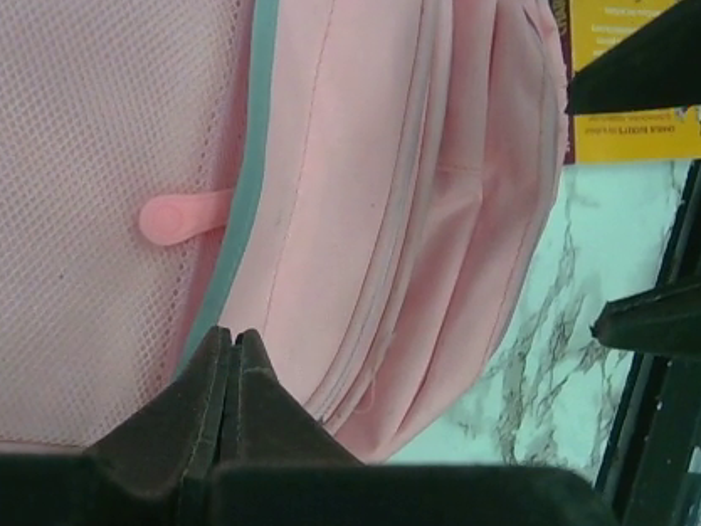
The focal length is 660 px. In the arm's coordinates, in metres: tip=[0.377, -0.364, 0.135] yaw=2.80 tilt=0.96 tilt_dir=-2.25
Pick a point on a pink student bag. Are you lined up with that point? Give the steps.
Pink student bag: at (116, 101)
Where the gripper would land if lowered vertically: (176, 328)
Gap right in the image ≈ -0.018 m
Gap up in the image ≈ 0.062 m
Image right, in the arm's axes = (cos(yaw), sin(yaw)) = (cos(2.80), sin(2.80)) = (-0.942, 0.335)
Image up, in the arm's axes = (-sin(yaw), cos(yaw)) = (-0.335, -0.942)
Move = gap right · image right + gap up · image up = -0.018 · (-0.942, 0.335) + 0.062 · (-0.335, -0.942) = (-0.004, -0.064) m
New position = tip + move = (0.377, -0.364) + (-0.004, -0.064) = (0.373, -0.428) m
Length of the move = √((-0.004)² + (-0.064)²) = 0.064 m
Lined up (within 0.02 m)? 0.064 ≥ 0.02, so no
